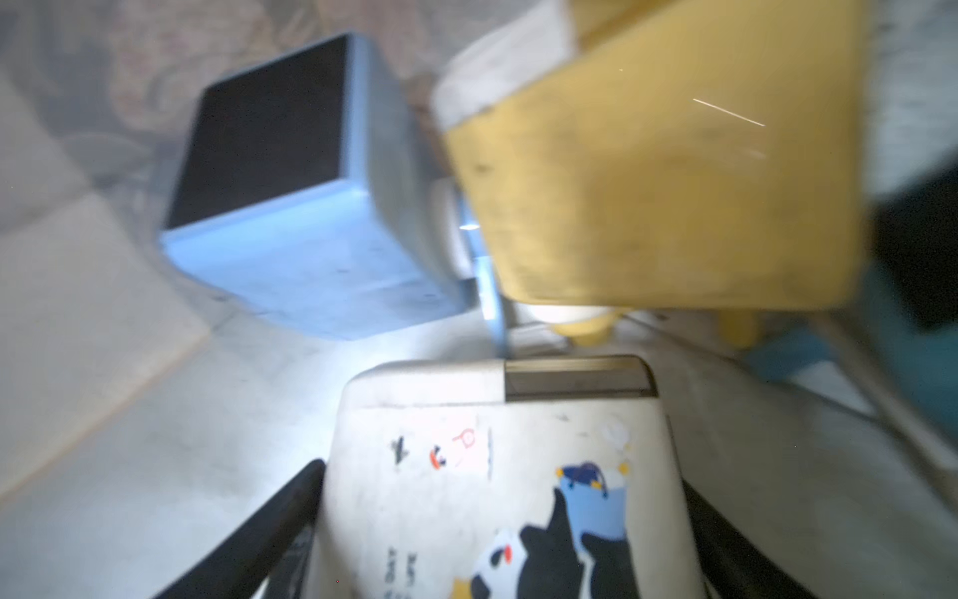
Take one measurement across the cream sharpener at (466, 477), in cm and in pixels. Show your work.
Physical size ~ 7.1 cm
Opposite edges: (325, 477), (680, 477)
Size in the image = 680 - 325 = 355 px
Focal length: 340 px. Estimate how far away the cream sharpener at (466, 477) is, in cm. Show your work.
Distance from the camera = focal length * physical size / size in the image = 340 * 7.1 / 355 = 6.8 cm
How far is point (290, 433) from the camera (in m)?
0.124
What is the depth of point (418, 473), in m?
0.068
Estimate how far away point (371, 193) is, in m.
0.075
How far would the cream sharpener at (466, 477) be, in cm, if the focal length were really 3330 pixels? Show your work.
Distance from the camera = focal length * physical size / size in the image = 3330 * 7.1 / 355 = 66.6 cm
